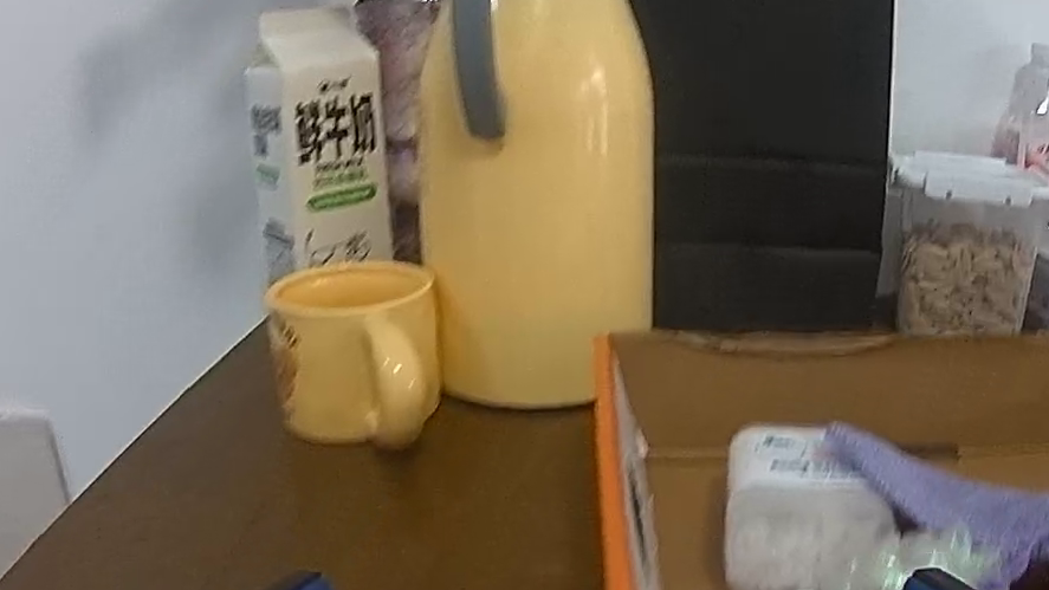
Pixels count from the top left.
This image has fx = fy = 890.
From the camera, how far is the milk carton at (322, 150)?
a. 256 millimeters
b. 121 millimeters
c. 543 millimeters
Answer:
c.
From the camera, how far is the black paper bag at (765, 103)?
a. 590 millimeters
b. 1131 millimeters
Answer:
a.
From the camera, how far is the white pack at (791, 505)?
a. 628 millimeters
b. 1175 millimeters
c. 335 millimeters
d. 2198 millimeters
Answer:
c.
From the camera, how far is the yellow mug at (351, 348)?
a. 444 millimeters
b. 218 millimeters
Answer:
a.
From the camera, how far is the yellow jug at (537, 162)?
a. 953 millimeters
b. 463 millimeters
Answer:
b.
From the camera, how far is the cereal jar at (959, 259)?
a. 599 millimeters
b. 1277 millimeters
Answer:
a.
